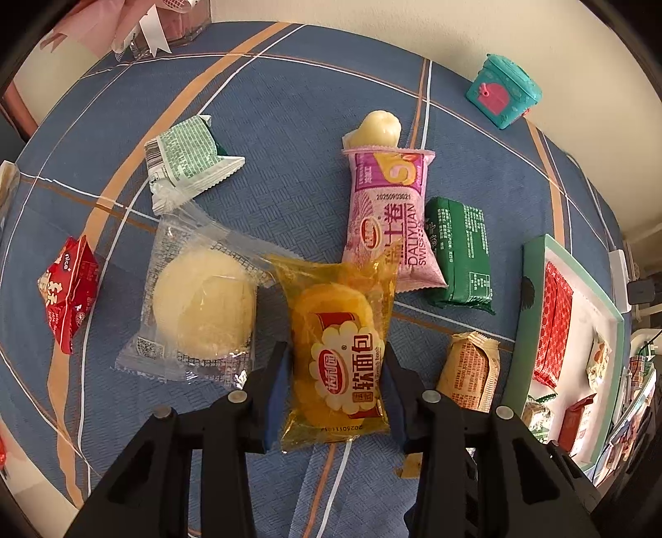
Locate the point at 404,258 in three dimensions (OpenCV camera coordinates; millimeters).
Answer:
(40, -14, 133)

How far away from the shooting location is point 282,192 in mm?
162

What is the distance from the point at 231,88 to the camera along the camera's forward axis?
0.583 ft

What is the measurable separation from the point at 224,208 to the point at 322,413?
0.14 meters

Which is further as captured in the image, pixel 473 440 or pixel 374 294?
pixel 374 294

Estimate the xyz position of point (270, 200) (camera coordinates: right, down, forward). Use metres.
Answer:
(-0.039, -0.056, 0.160)

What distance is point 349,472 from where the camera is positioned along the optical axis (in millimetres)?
131

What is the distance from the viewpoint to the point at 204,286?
0.10 m

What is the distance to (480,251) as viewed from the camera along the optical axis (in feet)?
0.49

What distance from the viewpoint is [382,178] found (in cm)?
14.0

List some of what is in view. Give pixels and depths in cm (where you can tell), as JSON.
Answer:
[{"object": "clear bun packet", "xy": [198, 306]}, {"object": "dark green packet", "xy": [461, 252], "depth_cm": 14.7}, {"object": "pale green wrapper", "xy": [186, 162], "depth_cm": 12.9}, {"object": "pink Swiss-roll packet", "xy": [389, 219], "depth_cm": 13.4}, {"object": "red packet", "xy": [68, 289]}, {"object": "clear yellow bread packet", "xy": [336, 331]}]

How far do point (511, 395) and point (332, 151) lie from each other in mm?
236

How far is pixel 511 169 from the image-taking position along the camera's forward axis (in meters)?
0.21

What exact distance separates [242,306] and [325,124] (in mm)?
161

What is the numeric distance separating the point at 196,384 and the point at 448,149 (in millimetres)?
276

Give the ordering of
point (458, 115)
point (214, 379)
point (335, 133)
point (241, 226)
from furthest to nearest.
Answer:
point (458, 115), point (335, 133), point (241, 226), point (214, 379)

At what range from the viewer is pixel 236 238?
0.13 m

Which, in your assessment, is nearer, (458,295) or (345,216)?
(458,295)
